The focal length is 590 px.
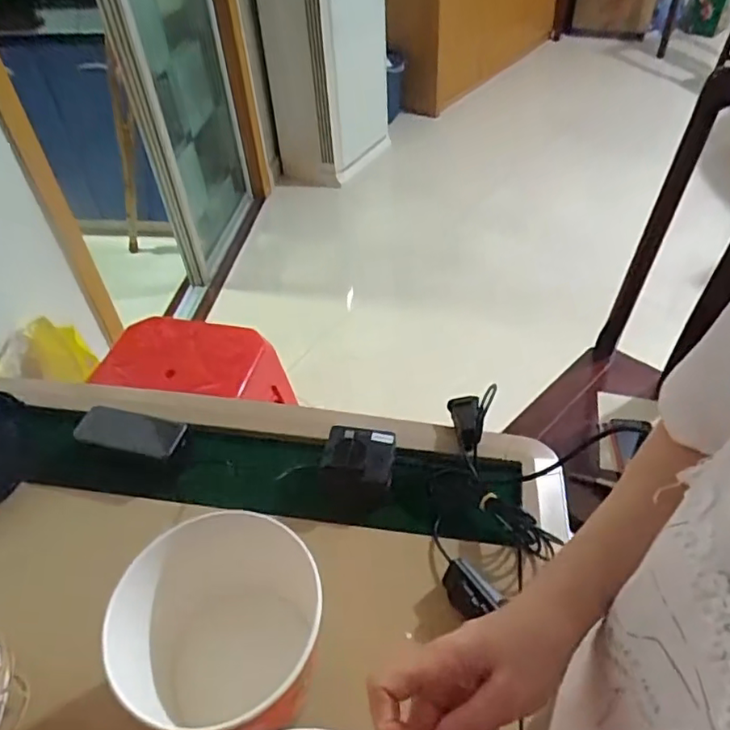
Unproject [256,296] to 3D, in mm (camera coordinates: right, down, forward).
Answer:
(-412, -259, 2252)

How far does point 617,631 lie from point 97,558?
525 millimetres

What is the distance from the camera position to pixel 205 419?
77.1 cm

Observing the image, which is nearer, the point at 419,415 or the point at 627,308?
the point at 627,308

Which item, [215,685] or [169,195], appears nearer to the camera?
[215,685]

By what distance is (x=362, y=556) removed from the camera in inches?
24.60

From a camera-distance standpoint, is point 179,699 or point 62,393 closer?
point 179,699

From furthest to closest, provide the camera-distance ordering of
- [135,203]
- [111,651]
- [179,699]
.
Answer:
[135,203] > [179,699] > [111,651]

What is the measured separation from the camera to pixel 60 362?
1286mm

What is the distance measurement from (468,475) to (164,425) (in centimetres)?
36.7

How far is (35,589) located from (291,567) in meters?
0.259

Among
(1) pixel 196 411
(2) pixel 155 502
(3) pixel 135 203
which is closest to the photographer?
(2) pixel 155 502

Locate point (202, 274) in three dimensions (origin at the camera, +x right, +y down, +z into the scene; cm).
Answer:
(-64.1, -35.8, 233.7)

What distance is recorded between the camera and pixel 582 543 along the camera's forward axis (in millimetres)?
375

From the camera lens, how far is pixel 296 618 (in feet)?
1.932

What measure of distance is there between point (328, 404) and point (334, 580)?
1.909 meters

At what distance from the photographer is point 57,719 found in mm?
525

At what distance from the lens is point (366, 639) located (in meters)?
0.571

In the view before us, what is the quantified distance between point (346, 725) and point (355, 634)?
0.078 m

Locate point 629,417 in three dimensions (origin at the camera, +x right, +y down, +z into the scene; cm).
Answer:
(51.8, 10.2, 116.2)

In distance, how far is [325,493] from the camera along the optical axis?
0.656 meters

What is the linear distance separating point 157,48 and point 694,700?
228.0cm

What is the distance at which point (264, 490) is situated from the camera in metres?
0.685
